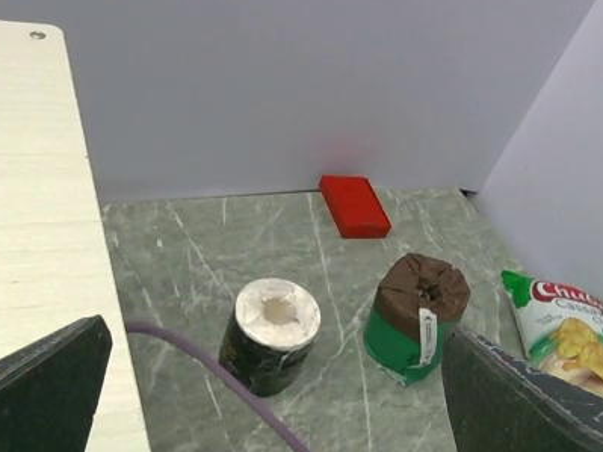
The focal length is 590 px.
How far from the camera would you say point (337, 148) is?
982 mm

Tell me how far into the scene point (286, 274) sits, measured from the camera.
853 mm

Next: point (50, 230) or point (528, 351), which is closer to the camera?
point (50, 230)

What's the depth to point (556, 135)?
1010 mm

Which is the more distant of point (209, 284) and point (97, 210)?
point (209, 284)

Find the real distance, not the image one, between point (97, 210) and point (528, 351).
685 mm

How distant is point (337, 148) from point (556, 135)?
374 mm

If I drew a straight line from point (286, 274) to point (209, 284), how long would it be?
117 mm

